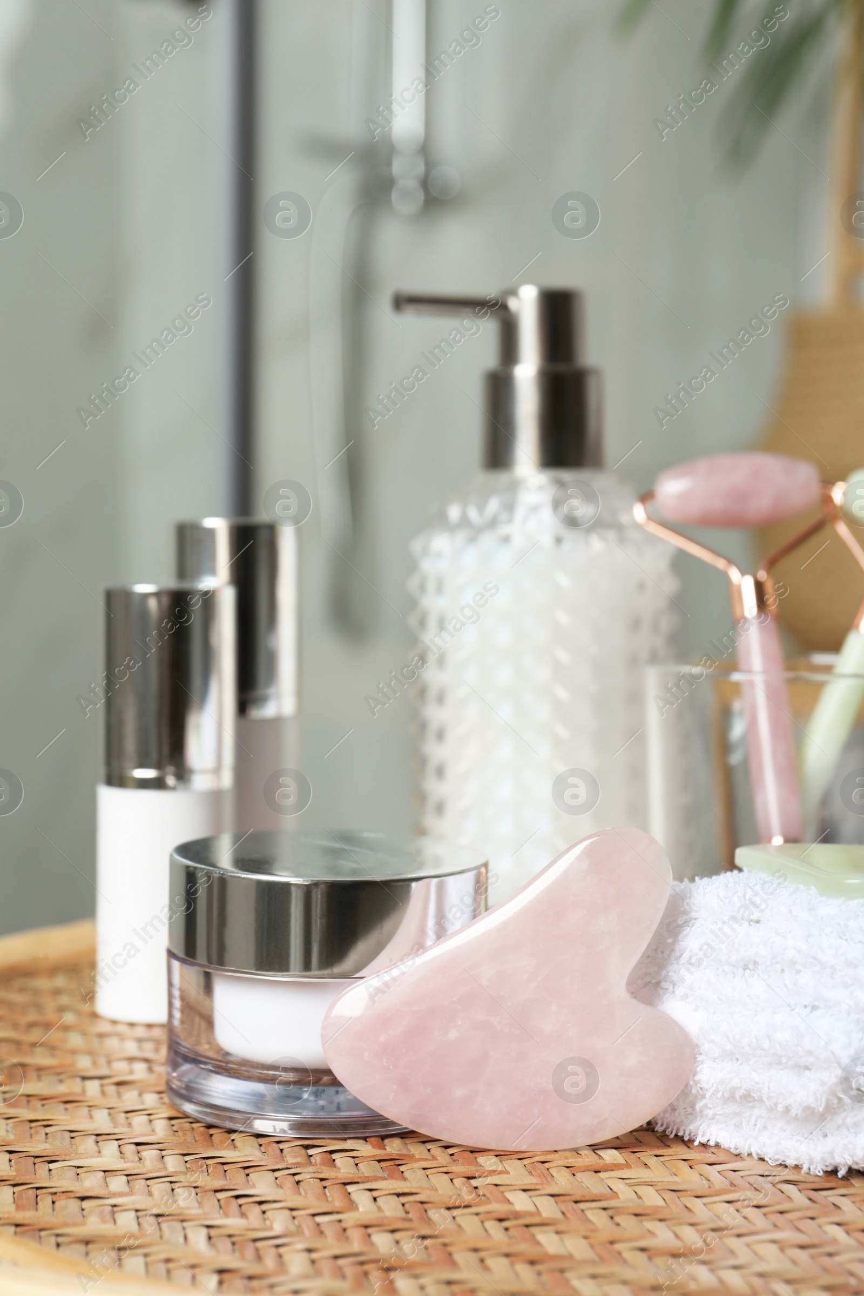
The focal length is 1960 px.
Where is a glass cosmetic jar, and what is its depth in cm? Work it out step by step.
Pixel: (294, 963)
Opposite edges: (186, 1111), (387, 836)
Size in the image = √((387 − 186)² + (1111 − 836)²) = 341 px
True size ≈ 6.7 cm
Depth = focal length × true size ÷ size in the image = 1960 × 6.7 ÷ 341 = 38.5 cm
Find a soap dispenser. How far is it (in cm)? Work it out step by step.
Pixel: (534, 611)
Opposite edges: (518, 885), (539, 289)
Size in the image = √((539 − 518)² + (885 − 289)²) = 596 px
True size ≈ 15.3 cm
Depth = focal length × true size ÷ size in the image = 1960 × 15.3 ÷ 596 = 50.3 cm
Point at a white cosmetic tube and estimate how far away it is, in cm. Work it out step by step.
Pixel: (157, 775)
Opposite edges: (126, 1020), (184, 588)
Size in the image = √((184 − 126)² + (1020 − 588)²) = 436 px
True size ≈ 10.0 cm
Depth = focal length × true size ÷ size in the image = 1960 × 10.0 ÷ 436 = 45.0 cm
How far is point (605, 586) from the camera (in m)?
0.495
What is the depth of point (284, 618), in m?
0.494
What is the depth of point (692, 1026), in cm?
37.8
